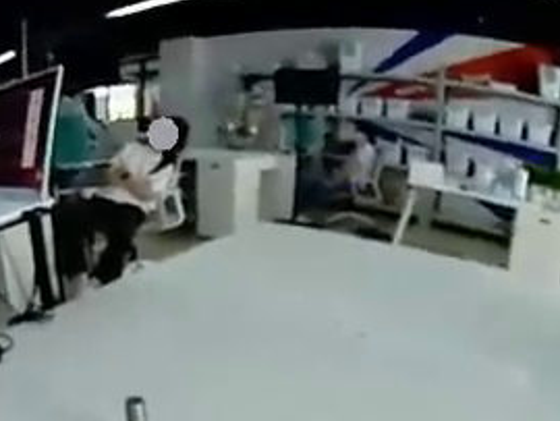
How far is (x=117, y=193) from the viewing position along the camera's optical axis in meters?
2.644

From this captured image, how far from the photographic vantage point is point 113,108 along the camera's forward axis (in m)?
5.847

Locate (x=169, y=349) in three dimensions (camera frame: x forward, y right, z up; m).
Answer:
(0.557, -0.149, -0.184)

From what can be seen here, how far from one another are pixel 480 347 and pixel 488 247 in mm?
4334

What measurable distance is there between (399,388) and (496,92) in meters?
5.305

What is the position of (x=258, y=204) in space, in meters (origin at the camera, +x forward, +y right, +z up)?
(4.122, -0.199, 0.059)

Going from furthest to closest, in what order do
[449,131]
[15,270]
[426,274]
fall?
[449,131], [15,270], [426,274]

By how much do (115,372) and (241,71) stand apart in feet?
20.694

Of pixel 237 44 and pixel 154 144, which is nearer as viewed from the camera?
pixel 154 144

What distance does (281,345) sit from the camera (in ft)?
1.930

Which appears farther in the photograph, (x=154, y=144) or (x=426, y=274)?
(x=154, y=144)

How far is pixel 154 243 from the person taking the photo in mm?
3606

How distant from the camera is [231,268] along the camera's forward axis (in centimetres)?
89.9

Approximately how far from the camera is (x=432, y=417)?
437mm

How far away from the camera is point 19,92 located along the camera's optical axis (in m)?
0.750

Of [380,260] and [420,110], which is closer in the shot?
[380,260]

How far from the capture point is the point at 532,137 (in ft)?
15.229

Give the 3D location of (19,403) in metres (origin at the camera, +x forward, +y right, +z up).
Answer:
(0.403, -0.298, -0.207)

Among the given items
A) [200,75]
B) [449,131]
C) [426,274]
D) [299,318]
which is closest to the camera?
[299,318]

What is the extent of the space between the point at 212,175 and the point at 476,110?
3.350 m

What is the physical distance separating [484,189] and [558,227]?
62.0 cm

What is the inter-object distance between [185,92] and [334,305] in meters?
5.908

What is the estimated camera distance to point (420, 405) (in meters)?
0.460
